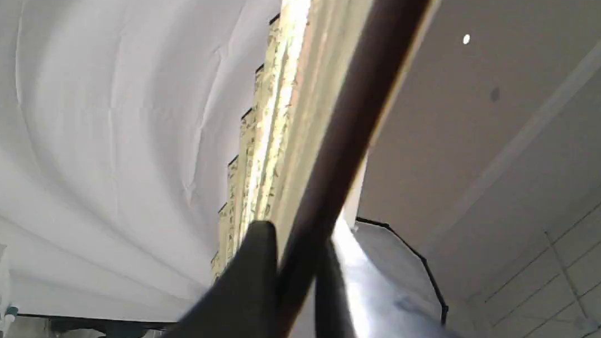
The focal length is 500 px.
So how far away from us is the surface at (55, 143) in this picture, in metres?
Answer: Approximately 1.589m.
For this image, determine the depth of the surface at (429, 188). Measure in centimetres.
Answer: 370.9cm.
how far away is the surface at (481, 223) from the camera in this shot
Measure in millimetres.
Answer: Looks like 4025mm.
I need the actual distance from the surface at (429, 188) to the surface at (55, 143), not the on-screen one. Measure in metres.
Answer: Estimated: 2.738m.
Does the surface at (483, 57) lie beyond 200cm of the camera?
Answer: Yes.
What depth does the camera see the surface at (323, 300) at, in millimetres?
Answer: The camera is 92mm from the surface at (323, 300).
